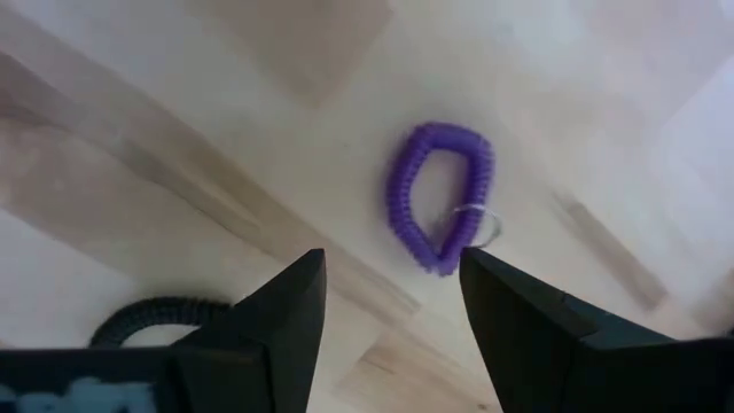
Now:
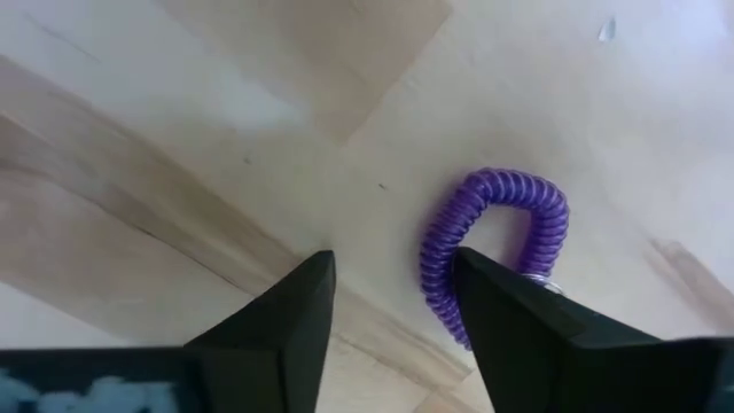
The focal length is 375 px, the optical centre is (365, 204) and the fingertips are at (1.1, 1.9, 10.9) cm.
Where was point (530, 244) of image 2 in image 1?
[469, 183]
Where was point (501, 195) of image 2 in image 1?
[442, 143]
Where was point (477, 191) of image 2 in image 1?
[424, 139]
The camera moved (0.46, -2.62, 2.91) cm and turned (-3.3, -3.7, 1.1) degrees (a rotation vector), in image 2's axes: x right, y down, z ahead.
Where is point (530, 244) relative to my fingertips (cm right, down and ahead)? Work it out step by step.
Same point in image 1: (469, 183)
Lens distortion: small
Without the rotation = (469, 183) rotated by (3.3, 3.7, -1.1) degrees = (496, 158)
Disparity in y = 158 - 244 = -86 px
Pixels from centre = 158 - 204 = -46 px
Depth = (focal length × move down - pixels from centre × move ahead) / disparity = (375 × (-2.62) - (-46) × 2.91) / (-86) = (-982.5 - (-133.86)) / (-86) = -848.64 / (-86) = 9.9 cm
Right of the camera = (x - centre x) × depth / focal length = (530 - 365) × 9.9 / 375 = 4.4 cm
Down from the camera = (y - centre y) × depth / focal length = (244 - 204) × 9.9 / 375 = 1.1 cm
Offset = (right, down, depth) - fingertips = (4.4, 1.1, 9.9) - (1.1, 1.9, 10.9) = (3.3, -0.8, -1.0) cm
Between the fingers? maybe
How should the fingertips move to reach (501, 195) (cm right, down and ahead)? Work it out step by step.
Same point in image 1: (442, 143)
Lens distortion: small
Without the rotation = (442, 143) rotated by (3.3, 3.7, -1.1) degrees = (467, 118)
Disparity in y = 118 - 195 = -77 px
Pixels from centre = 118 - 204 = -86 px
Depth = (focal length × move down - pixels from centre × move ahead) / disparity = (375 × (-2.62) - (-86) × 2.91) / (-77) = (-982.5 - (-250.26)) / (-77) = -732.24 / (-77) = 9.5 cm
Right of the camera = (x - centre x) × depth / focal length = (501 - 365) × 9.5 / 375 = 3.4 cm
Down from the camera = (y - centre y) × depth / focal length = (195 - 204) × 9.5 / 375 = -0.2 cm
Offset = (right, down, depth) - fingertips = (3.4, -0.2, 9.5) - (1.1, 1.9, 10.9) = (2.3, -2.1, -1.4) cm
Between the fingers? no
